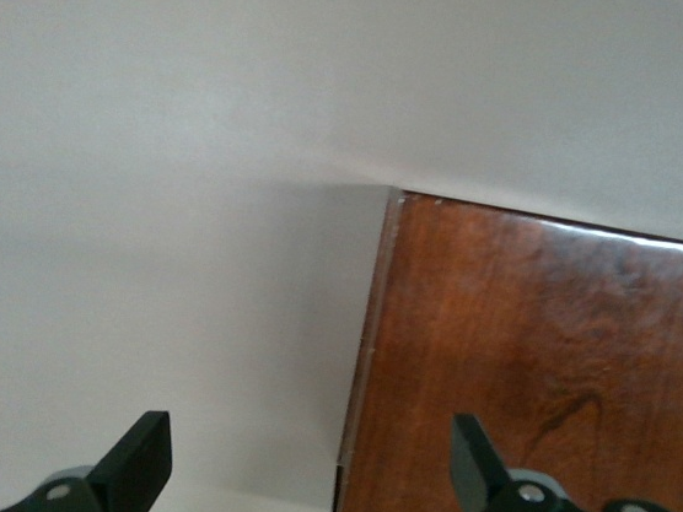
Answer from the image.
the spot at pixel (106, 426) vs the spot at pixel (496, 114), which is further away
The spot at pixel (106, 426).
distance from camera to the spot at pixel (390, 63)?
20.0 inches.
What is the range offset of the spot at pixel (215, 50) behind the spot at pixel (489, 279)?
7.6 inches.
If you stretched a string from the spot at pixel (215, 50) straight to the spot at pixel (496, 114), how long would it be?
12.3 inches.
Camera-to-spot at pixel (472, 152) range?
20.3 inches.
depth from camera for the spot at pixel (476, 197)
20.6 inches.
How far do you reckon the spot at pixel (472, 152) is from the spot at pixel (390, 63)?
5.1 inches.
